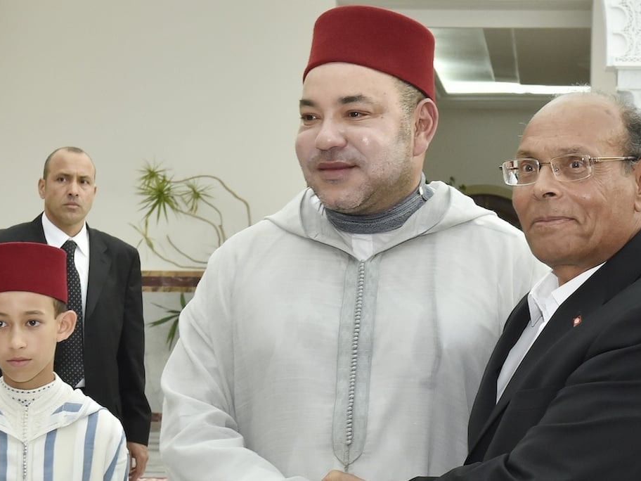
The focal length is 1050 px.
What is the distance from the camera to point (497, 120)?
14.7 metres

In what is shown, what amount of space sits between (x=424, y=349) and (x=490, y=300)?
0.16m

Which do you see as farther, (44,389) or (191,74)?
(191,74)

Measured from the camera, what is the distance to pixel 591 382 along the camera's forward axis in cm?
141

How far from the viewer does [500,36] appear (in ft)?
34.1

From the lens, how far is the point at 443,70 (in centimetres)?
1245

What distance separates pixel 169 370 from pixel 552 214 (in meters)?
0.74

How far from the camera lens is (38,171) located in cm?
816

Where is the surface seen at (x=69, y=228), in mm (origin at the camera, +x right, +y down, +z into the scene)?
(-1006, -47, 4226)

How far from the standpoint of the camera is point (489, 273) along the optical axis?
1.89 m

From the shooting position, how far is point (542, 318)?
1685 millimetres

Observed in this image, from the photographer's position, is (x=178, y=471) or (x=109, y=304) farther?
(x=109, y=304)

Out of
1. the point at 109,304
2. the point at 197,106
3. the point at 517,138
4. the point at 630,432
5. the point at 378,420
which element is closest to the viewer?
the point at 630,432

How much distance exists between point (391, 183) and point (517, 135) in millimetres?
12408

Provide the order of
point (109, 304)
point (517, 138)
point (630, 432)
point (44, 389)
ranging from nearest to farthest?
point (630, 432) → point (44, 389) → point (109, 304) → point (517, 138)

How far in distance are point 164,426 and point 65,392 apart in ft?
2.09

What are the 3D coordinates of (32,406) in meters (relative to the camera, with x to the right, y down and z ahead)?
(-0.65, 0.37, 2.37)

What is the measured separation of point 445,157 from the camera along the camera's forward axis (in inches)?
576

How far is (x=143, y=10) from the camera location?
813cm

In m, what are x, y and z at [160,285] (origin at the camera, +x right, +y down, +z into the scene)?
(-1.22, 0.34, 8.03)

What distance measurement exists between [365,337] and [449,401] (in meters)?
0.18

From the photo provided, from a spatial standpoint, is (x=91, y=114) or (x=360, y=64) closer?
(x=360, y=64)

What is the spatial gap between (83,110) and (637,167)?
7010 mm
